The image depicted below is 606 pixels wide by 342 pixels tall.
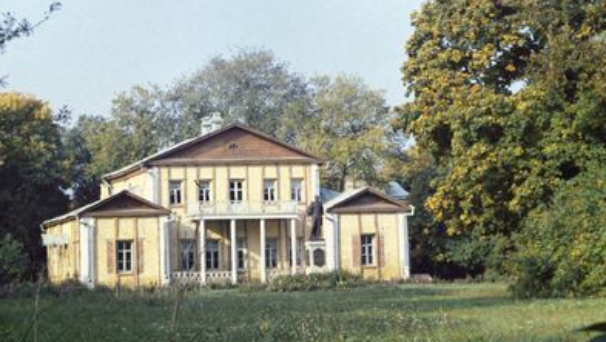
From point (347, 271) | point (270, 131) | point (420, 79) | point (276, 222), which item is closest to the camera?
point (420, 79)

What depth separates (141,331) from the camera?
1310 cm

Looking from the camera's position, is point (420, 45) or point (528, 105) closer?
point (528, 105)

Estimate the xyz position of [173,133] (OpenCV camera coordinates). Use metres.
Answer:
(-8.63, -2.52, 67.31)

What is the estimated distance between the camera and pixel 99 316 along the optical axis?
17.1 m

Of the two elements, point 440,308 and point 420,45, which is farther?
point 420,45

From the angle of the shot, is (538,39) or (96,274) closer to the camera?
(538,39)

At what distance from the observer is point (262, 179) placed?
4663 centimetres

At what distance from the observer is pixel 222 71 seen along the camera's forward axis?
233ft

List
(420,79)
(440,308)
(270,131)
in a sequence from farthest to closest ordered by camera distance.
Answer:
(270,131)
(420,79)
(440,308)

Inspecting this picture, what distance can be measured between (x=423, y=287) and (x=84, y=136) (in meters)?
35.5

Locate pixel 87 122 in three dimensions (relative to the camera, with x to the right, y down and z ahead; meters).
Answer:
(-14.12, -3.18, 65.98)

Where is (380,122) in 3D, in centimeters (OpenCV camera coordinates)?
(471, -297, 6179)

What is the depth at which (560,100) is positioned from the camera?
2442 cm

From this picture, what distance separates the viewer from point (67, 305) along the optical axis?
20.7 m

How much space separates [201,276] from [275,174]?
611cm

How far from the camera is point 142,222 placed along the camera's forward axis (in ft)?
143

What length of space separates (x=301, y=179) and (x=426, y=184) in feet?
22.1

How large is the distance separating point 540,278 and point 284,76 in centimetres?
4993

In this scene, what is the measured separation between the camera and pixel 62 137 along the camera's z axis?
5927cm

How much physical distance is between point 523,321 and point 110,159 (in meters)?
48.1

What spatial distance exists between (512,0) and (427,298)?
24.7 feet

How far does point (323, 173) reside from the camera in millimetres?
60317
